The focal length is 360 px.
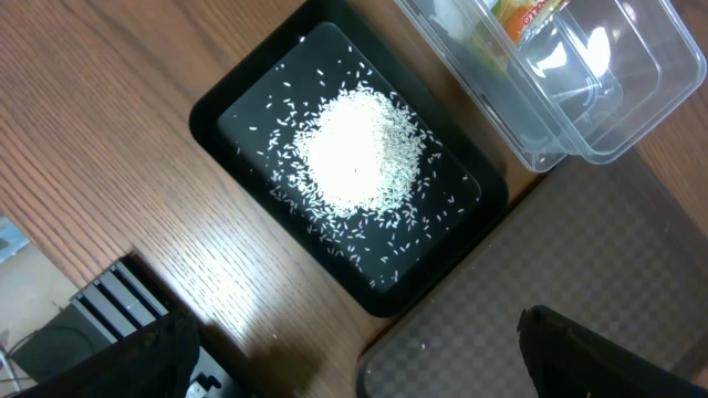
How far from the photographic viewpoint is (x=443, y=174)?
38.3 cm

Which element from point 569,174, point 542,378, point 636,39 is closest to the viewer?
point 542,378

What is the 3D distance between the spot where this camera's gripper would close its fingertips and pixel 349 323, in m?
0.30

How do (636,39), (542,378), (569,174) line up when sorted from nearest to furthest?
1. (542,378)
2. (636,39)
3. (569,174)

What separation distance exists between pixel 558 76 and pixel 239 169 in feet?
1.15

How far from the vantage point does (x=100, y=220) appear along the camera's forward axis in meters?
0.35

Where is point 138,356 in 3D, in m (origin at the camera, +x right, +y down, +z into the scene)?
(-0.044, 0.031, 0.071)

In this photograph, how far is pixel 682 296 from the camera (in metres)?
0.42

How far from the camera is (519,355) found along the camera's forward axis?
40.2 cm

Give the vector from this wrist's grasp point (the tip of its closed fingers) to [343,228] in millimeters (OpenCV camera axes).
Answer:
(-14, -4, 279)

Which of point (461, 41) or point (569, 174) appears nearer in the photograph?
point (461, 41)

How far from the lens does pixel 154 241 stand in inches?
14.14

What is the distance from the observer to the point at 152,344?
0.248 ft

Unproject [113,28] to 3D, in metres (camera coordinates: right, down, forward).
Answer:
(-0.236, -0.165, 0.343)

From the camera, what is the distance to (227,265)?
0.37 meters

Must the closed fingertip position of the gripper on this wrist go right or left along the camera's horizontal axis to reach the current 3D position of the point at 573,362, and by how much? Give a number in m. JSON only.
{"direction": "right", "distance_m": 0.046}

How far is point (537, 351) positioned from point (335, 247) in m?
0.29

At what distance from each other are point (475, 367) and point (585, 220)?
0.21 meters

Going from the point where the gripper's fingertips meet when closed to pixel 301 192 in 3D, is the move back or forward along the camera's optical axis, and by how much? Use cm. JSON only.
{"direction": "forward", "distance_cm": 27.3}

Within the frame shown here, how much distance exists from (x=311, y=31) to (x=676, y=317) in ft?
1.73

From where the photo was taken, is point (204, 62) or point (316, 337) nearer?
point (204, 62)

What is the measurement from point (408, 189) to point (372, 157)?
5.1 cm

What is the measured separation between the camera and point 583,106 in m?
0.39

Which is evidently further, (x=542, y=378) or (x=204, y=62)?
(x=204, y=62)

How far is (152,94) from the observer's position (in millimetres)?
351

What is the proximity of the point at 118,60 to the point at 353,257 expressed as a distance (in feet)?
0.99

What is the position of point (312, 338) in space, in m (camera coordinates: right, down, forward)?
(-0.048, 0.148, 0.380)
